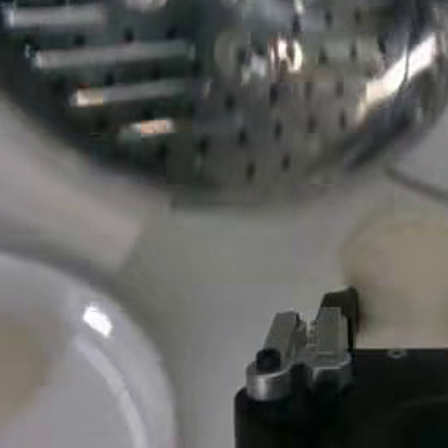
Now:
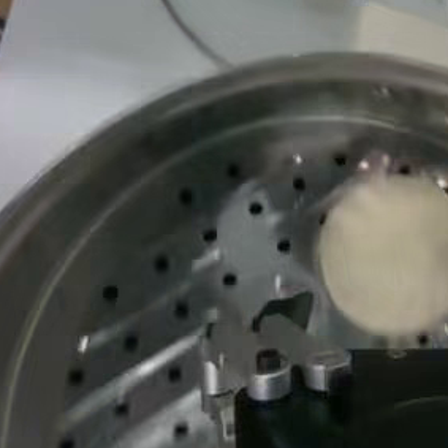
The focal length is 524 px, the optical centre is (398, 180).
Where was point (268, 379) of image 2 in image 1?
on the gripper
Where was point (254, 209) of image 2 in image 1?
out of view
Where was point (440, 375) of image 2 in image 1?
on the gripper
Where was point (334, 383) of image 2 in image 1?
on the gripper
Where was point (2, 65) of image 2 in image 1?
out of view
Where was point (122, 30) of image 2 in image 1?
out of view
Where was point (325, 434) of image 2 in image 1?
on the gripper
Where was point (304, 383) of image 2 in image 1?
on the gripper
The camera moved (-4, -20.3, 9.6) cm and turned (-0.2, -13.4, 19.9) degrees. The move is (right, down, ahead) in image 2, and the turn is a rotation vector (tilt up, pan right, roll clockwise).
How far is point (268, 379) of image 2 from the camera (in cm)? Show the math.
In image 1: it moves with the camera, so can't triangulate
Depth by eye ≈ 14.5 cm
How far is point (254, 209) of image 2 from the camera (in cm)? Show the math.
In image 1: out of view, so can't triangulate
Depth by eye ≈ 26.1 cm
